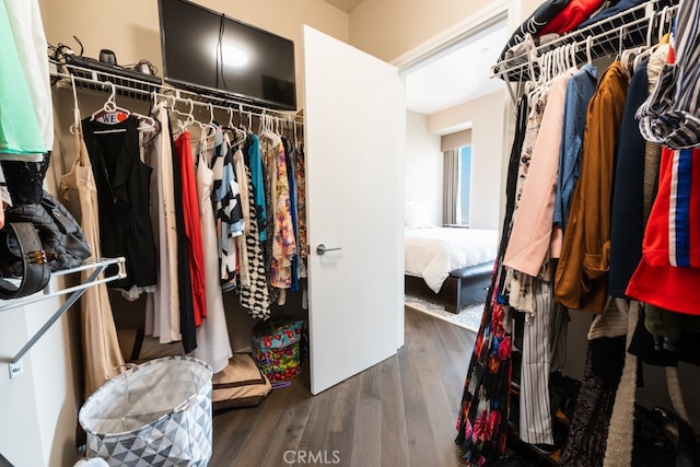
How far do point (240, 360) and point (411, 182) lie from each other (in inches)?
187

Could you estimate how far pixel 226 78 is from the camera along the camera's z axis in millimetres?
1568

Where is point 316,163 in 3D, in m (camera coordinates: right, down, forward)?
(-0.19, -0.39, 1.57)

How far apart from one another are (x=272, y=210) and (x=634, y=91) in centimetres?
150

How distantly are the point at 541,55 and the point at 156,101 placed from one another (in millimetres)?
1728

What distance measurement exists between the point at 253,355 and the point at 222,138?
1.39 metres

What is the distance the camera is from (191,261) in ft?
4.50

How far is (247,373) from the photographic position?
5.45 feet

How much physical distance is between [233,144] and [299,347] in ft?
4.45

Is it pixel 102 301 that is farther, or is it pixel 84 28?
pixel 84 28

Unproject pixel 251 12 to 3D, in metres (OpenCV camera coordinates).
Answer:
(-0.66, -1.48, 1.87)

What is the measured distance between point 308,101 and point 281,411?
5.65ft

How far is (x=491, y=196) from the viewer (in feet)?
15.6

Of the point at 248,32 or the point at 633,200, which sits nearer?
the point at 633,200

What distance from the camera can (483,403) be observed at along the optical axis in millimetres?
1156

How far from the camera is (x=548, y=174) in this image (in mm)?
882

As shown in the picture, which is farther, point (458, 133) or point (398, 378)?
point (458, 133)

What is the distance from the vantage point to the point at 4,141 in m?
0.41

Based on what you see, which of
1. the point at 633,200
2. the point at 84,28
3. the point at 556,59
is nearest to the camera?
the point at 633,200

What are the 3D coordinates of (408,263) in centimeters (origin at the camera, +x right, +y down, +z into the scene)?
(66, 33, 314)

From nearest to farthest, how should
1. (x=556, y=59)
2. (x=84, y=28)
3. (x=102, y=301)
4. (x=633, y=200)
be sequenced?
(x=633, y=200), (x=556, y=59), (x=102, y=301), (x=84, y=28)

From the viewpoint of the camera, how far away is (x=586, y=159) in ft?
2.58

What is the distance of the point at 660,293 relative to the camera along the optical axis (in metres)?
0.57
